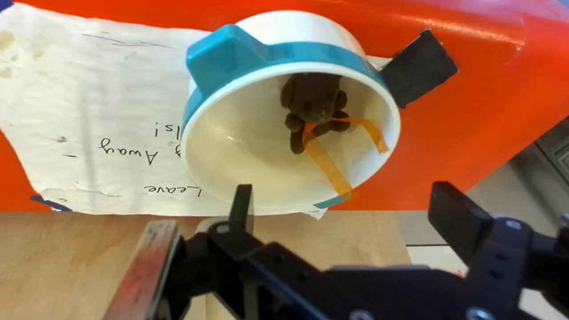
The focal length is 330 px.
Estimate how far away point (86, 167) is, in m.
0.267
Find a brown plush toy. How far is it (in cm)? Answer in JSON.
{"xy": [313, 97], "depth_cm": 19.5}
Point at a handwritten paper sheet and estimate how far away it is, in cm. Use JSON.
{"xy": [95, 77], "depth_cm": 20.3}
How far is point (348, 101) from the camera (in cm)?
21.3
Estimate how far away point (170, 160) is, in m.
0.274
